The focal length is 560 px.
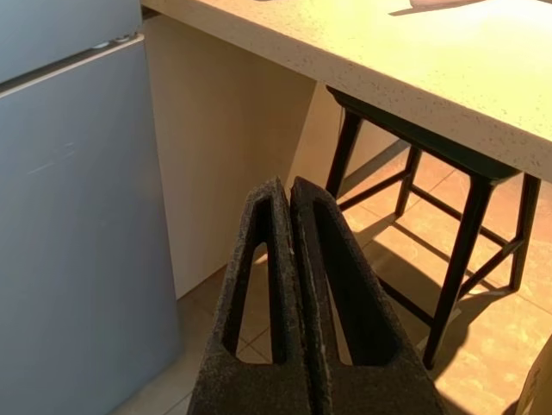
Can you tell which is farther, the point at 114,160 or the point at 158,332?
the point at 158,332

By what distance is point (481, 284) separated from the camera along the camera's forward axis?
4.776ft

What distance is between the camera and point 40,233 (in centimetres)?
76.0

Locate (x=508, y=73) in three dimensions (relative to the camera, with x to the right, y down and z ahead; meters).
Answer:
(0.237, -0.137, 0.583)

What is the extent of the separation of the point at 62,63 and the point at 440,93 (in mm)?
451

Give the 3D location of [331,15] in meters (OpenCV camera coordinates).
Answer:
(0.066, -0.230, 0.673)

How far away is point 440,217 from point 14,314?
1219 mm

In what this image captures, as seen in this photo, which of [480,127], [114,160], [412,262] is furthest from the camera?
[412,262]

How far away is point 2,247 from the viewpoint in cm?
71.9

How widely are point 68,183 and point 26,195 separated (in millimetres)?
62

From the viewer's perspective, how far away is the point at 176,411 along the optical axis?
114.4cm

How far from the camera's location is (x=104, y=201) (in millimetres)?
824

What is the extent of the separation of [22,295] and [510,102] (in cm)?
68.1

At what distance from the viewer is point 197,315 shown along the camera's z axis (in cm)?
131.8

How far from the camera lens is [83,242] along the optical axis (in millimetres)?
830

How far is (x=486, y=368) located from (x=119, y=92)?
100.6 cm

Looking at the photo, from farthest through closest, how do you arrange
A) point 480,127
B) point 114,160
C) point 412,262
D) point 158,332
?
point 412,262, point 158,332, point 114,160, point 480,127

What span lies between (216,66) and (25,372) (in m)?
0.60

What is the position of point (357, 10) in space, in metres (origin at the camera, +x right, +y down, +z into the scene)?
(0.098, -0.241, 0.687)

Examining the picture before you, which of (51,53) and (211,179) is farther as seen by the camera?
(211,179)

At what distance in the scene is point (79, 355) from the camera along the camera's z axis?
3.129 ft

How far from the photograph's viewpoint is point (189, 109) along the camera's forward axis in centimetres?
97.0

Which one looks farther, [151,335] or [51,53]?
[151,335]
